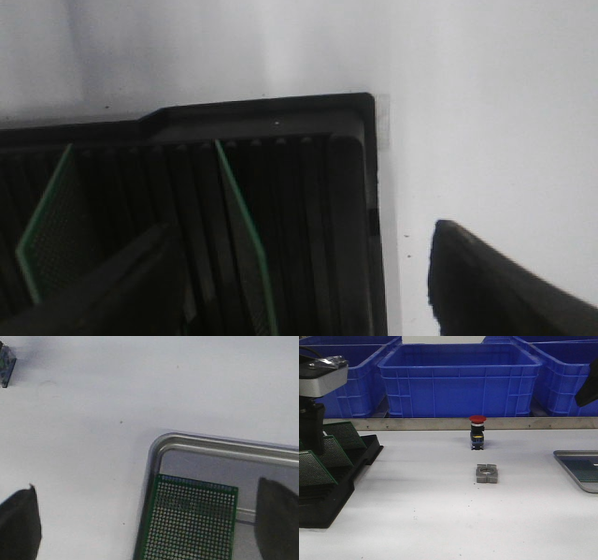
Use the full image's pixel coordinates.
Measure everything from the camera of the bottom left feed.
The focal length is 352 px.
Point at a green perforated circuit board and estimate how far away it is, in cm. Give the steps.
Pixel: (190, 534)
Endpoints: (142, 532), (233, 543)
Apparent size = √((233 - 142)² + (543 - 532)²) = 92 px
Physical size ≈ 6.2 cm
Distance from the camera = focal length · physical size / apparent size = 352 · 6.2 / 92 = 23.7 cm
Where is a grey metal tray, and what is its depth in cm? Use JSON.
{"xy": [258, 454], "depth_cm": 25.9}
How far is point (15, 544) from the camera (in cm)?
9.6
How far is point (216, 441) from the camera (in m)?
0.264
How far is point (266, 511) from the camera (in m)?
0.107
